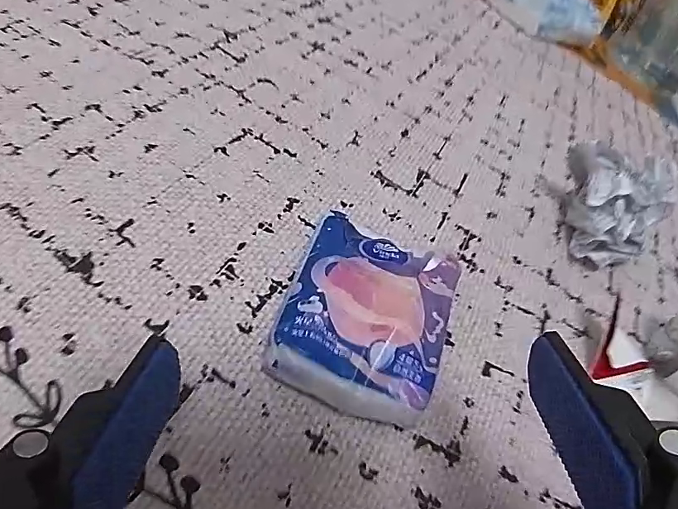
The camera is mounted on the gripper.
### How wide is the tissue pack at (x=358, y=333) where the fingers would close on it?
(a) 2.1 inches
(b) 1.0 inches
(a) 2.1 inches

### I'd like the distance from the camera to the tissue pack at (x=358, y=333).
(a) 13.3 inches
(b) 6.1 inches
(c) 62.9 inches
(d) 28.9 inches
(b) 6.1 inches

